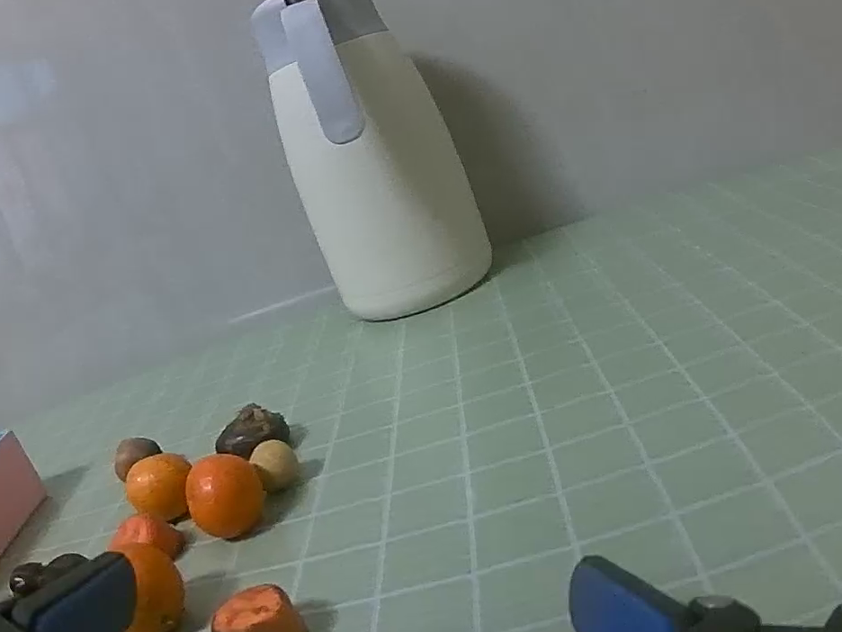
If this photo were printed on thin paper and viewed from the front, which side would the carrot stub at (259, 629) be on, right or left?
left
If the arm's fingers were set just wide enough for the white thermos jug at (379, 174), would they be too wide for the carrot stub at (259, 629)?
yes
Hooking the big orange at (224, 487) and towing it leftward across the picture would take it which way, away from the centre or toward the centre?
away from the centre
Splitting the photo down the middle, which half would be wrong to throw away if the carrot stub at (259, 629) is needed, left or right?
left
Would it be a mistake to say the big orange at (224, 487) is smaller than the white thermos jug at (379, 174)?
no
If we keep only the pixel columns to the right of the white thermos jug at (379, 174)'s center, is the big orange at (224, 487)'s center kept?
no
